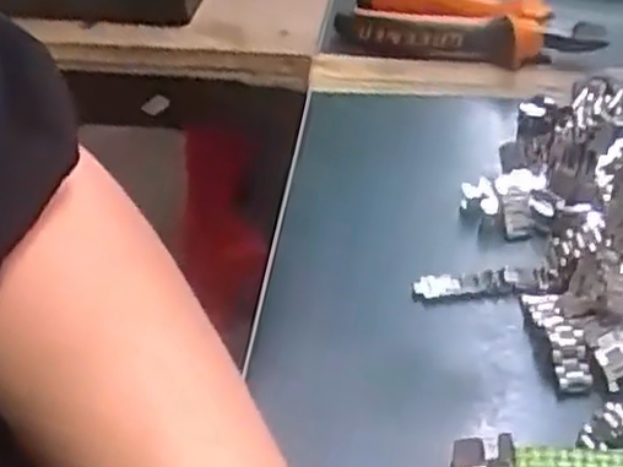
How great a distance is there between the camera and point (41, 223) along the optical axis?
289 millimetres

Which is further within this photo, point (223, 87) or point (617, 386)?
point (223, 87)

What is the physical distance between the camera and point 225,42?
0.581 meters

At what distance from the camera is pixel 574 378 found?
1.063 feet

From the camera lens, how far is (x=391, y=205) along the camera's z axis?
435 mm

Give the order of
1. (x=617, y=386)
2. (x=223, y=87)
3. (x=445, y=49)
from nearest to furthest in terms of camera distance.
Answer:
(x=617, y=386) → (x=445, y=49) → (x=223, y=87)

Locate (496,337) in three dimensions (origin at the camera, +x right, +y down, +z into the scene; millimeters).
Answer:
(72, 41, 348)

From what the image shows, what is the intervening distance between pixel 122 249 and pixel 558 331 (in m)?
0.160

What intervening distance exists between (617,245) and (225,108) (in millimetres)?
324

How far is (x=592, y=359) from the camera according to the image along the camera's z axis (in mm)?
324

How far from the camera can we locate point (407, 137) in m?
0.461

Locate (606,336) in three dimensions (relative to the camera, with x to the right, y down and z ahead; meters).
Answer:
(0.109, 0.038, 0.323)

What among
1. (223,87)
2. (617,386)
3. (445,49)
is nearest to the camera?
(617,386)

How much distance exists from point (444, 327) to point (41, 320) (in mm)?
155

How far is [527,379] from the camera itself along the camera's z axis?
0.332 m

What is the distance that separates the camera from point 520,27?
514mm

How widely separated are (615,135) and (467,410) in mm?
175

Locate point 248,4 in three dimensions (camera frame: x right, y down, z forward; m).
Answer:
(-0.047, -0.178, 0.743)

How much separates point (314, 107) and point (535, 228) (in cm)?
16.4

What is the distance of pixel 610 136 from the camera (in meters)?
0.423

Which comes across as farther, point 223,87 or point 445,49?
point 223,87
